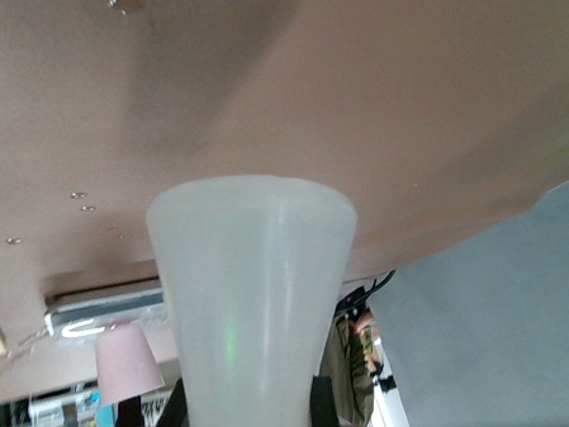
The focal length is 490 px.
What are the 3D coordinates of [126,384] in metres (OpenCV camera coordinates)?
(-0.183, 0.198, 0.563)

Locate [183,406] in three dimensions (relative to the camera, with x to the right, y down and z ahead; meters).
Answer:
(-0.029, 0.054, 0.137)

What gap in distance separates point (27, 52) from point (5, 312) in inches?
18.41

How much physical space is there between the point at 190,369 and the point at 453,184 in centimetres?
51.4

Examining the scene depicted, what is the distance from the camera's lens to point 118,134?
0.28 m

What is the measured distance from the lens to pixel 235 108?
29.1 cm

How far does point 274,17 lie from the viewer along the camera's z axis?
0.23 meters

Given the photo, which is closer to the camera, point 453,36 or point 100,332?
point 453,36

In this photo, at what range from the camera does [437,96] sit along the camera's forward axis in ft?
1.15

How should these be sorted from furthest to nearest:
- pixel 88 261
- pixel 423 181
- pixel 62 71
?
pixel 423 181
pixel 88 261
pixel 62 71

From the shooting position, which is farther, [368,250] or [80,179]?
[368,250]

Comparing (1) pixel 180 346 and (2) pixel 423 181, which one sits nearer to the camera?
(1) pixel 180 346

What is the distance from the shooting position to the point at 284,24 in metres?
0.23

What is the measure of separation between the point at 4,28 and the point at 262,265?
0.15m

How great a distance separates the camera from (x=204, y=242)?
12.9 centimetres

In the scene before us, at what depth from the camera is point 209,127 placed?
0.30 metres

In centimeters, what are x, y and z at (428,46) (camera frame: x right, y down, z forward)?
(8.4, -9.7, 28.4)

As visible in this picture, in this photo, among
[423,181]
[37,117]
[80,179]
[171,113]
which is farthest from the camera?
[423,181]

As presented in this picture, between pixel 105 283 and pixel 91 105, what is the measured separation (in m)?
0.37

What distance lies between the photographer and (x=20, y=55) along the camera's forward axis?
0.20 m

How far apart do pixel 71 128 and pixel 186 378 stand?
7.11 inches

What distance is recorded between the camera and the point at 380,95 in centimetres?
32.5

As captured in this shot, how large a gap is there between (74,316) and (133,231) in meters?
0.18
